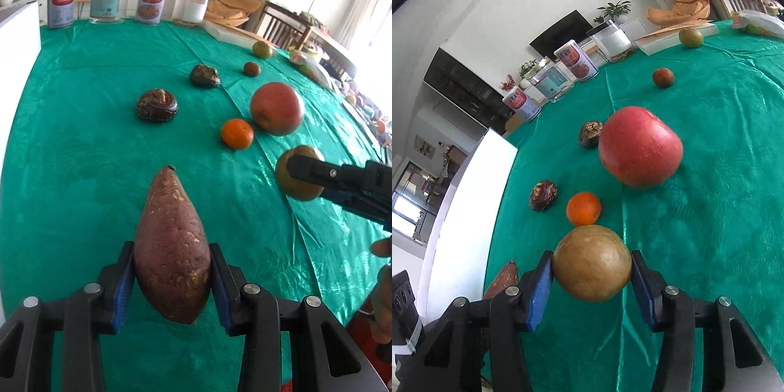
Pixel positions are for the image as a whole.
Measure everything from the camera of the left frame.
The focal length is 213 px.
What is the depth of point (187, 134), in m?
0.201
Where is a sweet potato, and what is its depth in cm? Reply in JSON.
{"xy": [173, 250], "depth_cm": 9.0}
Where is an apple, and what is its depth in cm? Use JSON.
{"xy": [276, 107], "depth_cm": 19.5}
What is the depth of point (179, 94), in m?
0.236
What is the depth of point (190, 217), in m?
0.104
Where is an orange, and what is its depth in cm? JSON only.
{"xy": [237, 133], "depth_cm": 18.8}
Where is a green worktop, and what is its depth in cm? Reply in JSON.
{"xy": [90, 145], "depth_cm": 17.1}
